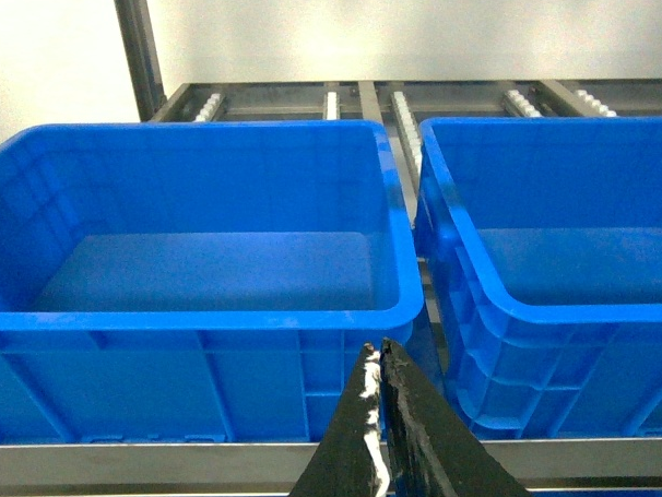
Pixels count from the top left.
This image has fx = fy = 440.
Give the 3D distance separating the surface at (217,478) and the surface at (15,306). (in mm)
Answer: 304 millimeters
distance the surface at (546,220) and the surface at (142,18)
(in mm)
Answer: 842 millimeters
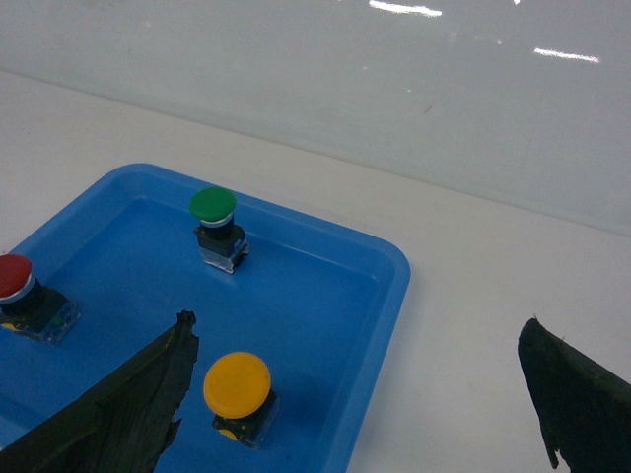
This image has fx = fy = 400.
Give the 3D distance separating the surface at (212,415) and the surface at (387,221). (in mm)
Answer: 255 millimeters
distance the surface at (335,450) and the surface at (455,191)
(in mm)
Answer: 329 millimeters
